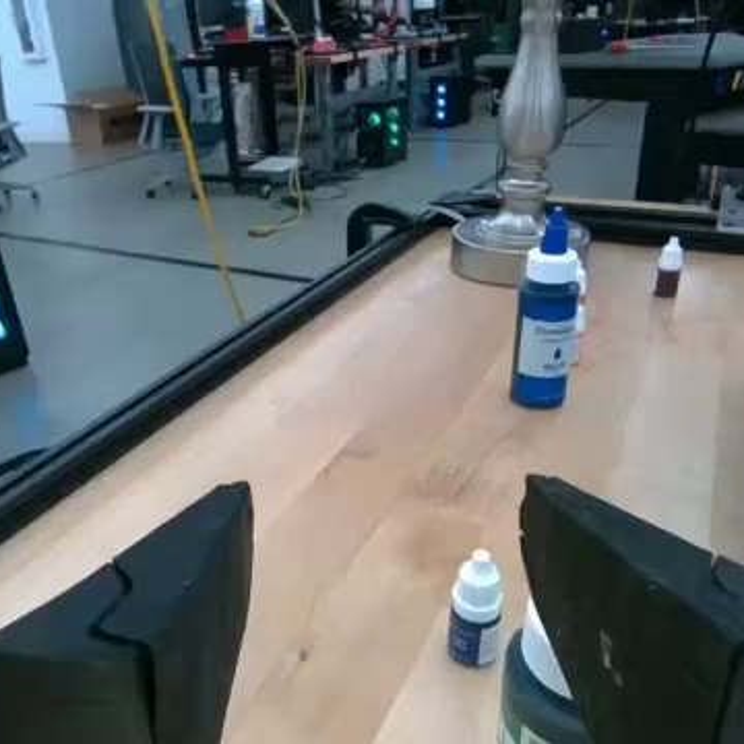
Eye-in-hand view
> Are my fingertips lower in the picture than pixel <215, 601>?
Nope
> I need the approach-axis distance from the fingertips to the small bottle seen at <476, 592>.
9.8 centimeters
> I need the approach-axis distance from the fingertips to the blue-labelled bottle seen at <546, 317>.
27.8 centimeters
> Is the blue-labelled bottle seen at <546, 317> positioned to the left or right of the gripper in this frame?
Right
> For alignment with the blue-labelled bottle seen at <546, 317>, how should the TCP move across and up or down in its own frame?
11.9 centimeters to the right, 4.3 centimeters down
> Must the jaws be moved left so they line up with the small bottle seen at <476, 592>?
Nope
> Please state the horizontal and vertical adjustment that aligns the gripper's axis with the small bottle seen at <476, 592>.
4.4 centimeters to the right, 9.5 centimeters down
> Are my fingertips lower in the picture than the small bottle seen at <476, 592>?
Nope
